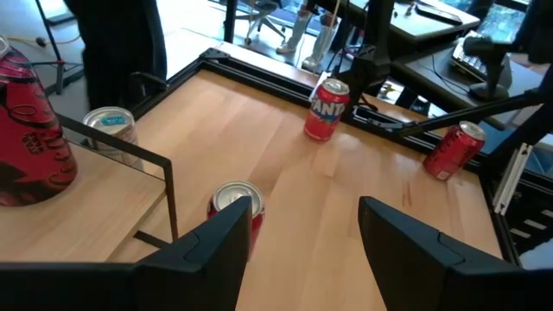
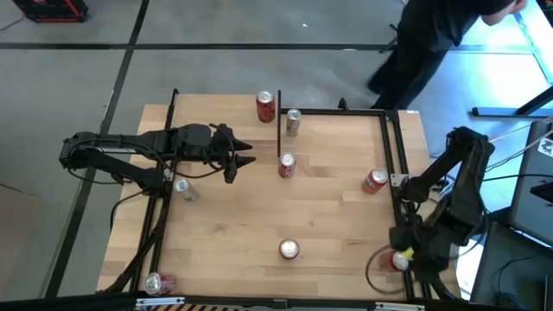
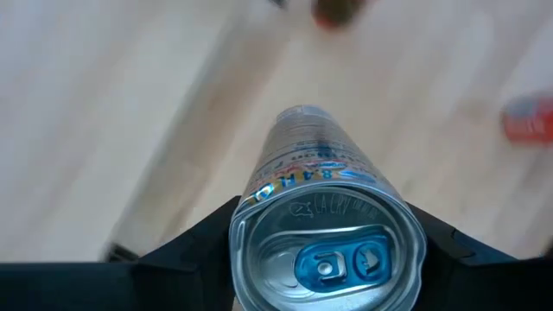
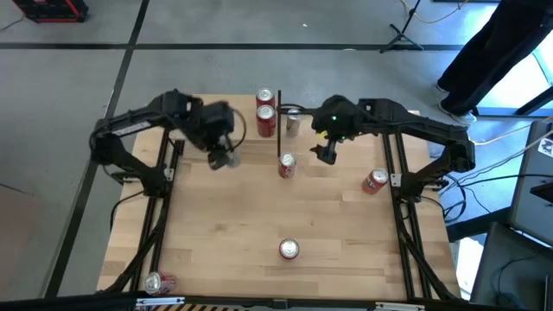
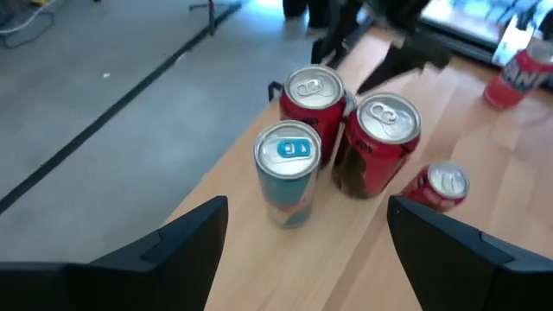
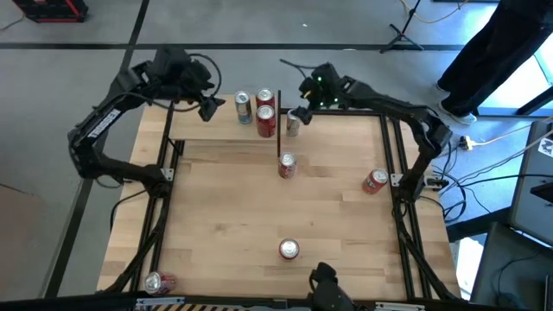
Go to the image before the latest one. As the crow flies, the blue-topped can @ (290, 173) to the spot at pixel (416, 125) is 0.119 meters.
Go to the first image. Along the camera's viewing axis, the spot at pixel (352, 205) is 0.498 meters out.
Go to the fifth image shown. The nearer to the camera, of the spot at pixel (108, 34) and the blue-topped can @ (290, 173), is the blue-topped can @ (290, 173).
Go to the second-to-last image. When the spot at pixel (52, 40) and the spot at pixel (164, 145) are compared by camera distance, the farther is the spot at pixel (52, 40).
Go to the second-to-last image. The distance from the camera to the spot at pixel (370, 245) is 0.447 meters.
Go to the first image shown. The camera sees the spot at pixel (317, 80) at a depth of 0.768 meters.
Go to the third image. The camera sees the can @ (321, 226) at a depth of 0.070 meters.
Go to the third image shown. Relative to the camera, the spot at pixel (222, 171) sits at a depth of 0.379 meters.
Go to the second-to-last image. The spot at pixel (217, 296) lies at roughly 0.285 meters from the camera.
